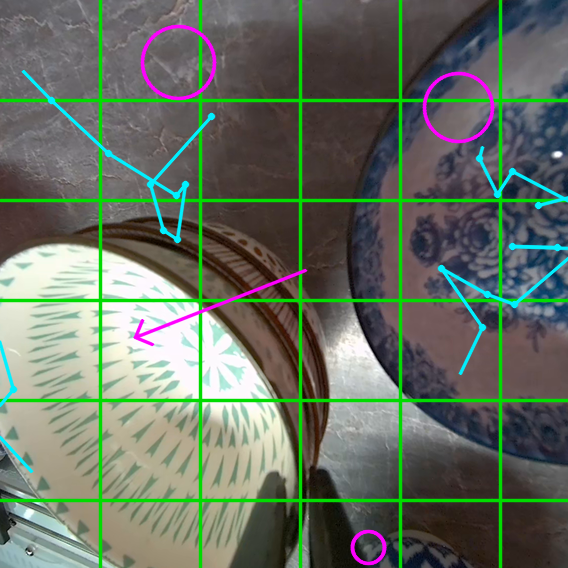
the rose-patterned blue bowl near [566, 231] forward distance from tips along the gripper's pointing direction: 0.057 meters
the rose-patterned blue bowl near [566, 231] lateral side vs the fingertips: right
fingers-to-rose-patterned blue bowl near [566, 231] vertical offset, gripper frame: 0.053 meters up
